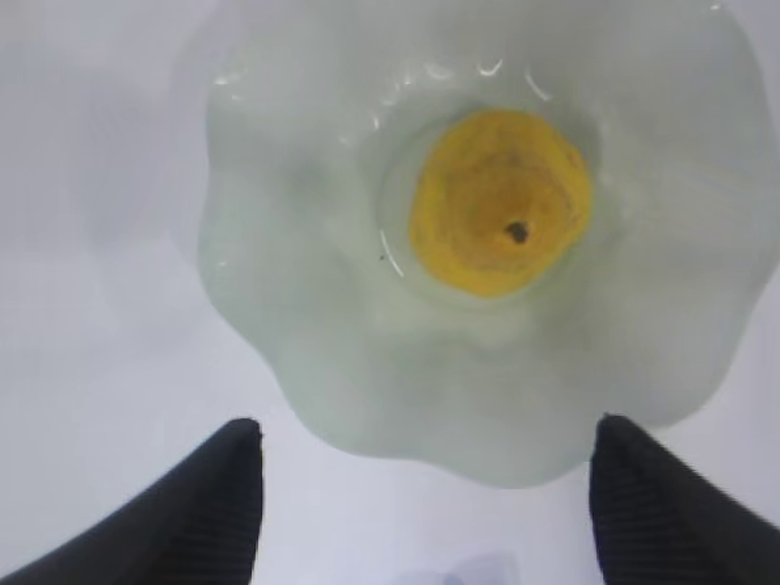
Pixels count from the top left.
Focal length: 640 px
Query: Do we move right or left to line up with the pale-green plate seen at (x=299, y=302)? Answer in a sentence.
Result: To line up with the pale-green plate, the gripper must shift left.
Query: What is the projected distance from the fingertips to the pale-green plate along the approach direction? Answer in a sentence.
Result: Depth-wise, along the approach, the pale-green plate lies in front of the fingers by 6.7 inches.
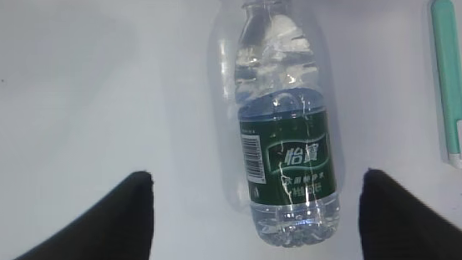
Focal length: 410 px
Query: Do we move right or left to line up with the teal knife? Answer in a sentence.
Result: To line up with the teal knife, the gripper must shift right.
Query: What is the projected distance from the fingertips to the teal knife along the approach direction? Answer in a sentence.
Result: Depth-wise, along the approach, the teal knife lies in front of the fingers by 7.6 inches.
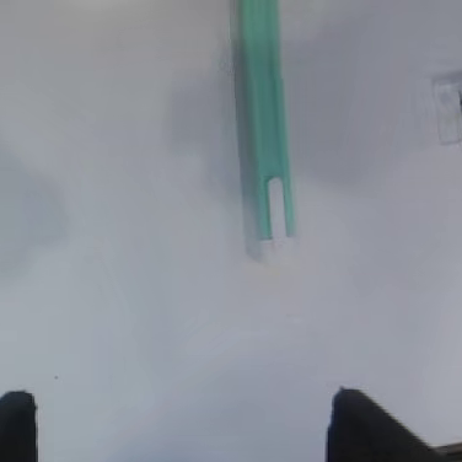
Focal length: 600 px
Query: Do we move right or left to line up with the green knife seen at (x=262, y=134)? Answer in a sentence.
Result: To line up with the green knife seen at (x=262, y=134), the gripper must shift right.
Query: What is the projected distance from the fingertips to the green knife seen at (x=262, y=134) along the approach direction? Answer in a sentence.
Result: Depth-wise, along the approach, the green knife seen at (x=262, y=134) lies in front of the fingers by 6.0 inches.
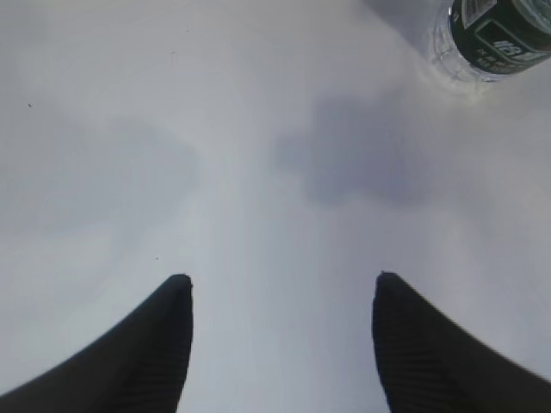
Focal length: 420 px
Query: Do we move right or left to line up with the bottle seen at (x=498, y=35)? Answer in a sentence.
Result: To line up with the bottle seen at (x=498, y=35), the gripper must shift right.
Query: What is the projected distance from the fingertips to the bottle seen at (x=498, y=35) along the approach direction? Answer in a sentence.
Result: Depth-wise, along the approach, the bottle seen at (x=498, y=35) lies in front of the fingers by 4.6 inches.
